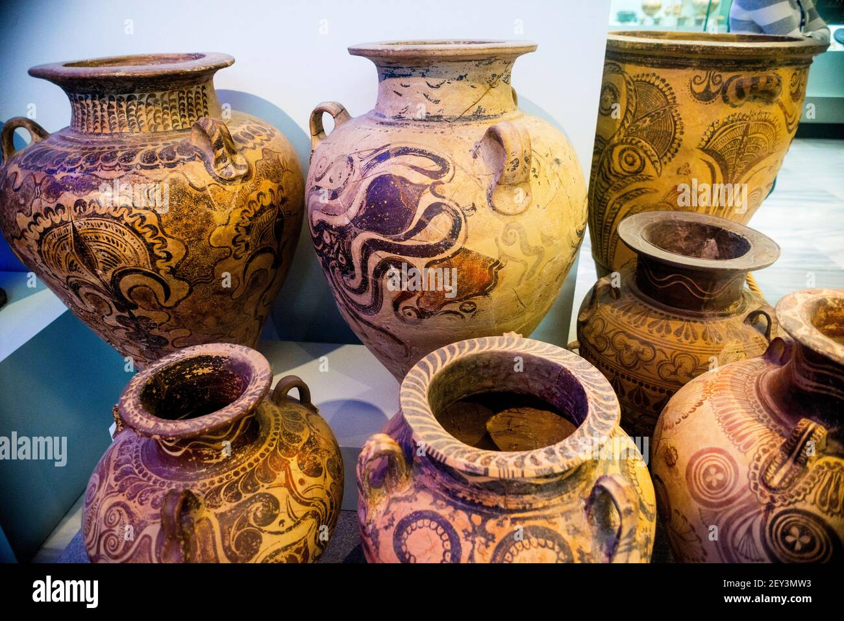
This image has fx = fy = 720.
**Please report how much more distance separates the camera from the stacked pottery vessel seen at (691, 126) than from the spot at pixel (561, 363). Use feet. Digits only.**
1.6

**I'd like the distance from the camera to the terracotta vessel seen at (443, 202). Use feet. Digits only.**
4.0

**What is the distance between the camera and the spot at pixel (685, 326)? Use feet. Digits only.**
4.5

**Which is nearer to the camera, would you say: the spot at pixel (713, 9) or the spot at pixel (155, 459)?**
spot at pixel (155, 459)

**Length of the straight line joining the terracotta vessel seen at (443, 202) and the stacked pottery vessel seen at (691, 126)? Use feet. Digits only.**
2.4

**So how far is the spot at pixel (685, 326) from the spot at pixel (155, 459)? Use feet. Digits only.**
3.2

